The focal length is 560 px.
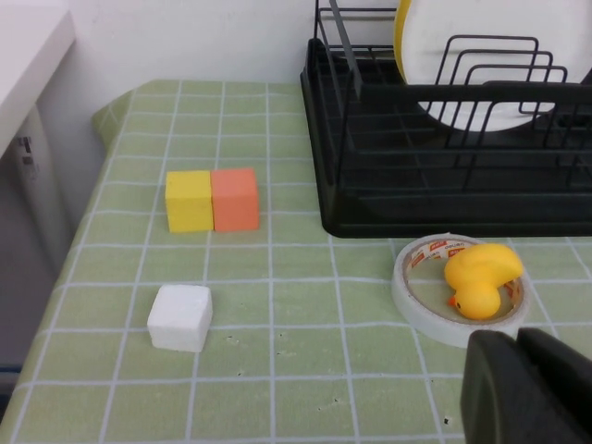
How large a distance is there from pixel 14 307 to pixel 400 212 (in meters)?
0.788

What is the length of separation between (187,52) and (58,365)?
449 mm

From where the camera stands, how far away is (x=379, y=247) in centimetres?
46.1

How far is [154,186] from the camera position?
0.515 m

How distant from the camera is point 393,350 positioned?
0.382 meters

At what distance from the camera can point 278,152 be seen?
0.569 meters

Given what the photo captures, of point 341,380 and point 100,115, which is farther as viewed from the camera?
point 100,115

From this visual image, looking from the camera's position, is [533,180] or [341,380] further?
[533,180]

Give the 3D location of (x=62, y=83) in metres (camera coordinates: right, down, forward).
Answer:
(-0.292, -0.185, 0.713)

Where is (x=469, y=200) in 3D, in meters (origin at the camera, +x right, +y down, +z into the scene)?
(0.144, -0.024, 0.459)

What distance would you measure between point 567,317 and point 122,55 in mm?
568

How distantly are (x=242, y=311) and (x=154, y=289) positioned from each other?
0.229 feet

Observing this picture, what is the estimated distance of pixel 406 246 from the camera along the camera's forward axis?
17.52 inches

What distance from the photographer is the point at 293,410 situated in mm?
344

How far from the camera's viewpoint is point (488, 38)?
1.797 feet

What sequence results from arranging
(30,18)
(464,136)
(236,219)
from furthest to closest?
(30,18) > (464,136) > (236,219)

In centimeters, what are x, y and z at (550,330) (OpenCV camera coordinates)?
(18.3, 7.2, 40.1)

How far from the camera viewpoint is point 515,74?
0.570 m

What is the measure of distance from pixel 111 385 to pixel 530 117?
1.550 feet

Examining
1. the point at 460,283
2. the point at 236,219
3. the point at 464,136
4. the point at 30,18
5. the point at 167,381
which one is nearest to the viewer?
the point at 167,381

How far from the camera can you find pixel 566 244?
1.548 feet

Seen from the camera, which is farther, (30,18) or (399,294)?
(30,18)

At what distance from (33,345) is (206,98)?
14.37 inches
